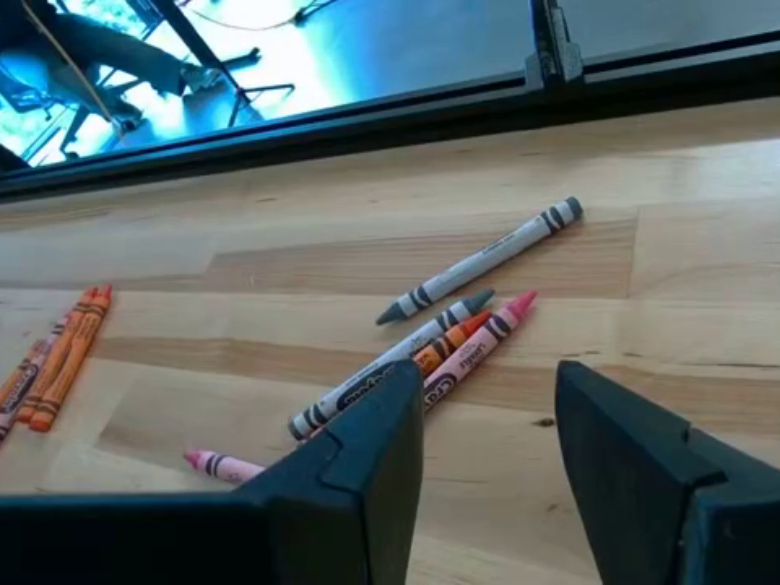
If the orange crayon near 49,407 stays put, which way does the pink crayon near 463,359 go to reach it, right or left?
left

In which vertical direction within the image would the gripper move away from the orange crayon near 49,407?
up

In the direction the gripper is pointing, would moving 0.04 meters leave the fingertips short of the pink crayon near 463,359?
Yes.

